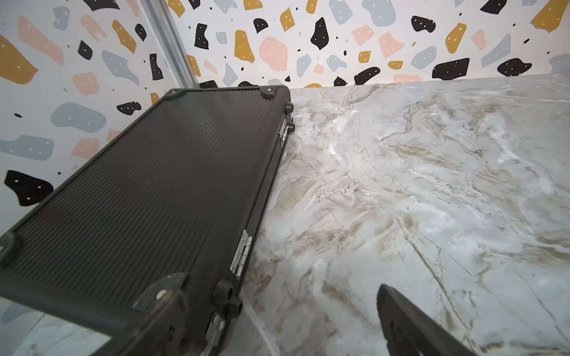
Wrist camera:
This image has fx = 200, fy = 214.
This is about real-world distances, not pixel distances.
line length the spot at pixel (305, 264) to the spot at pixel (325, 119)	23.0 centimeters
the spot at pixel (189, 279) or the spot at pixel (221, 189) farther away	the spot at pixel (221, 189)
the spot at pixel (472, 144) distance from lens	25.1 centimeters
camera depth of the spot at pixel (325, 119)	33.0 centimeters
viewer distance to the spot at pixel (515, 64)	34.8 centimeters
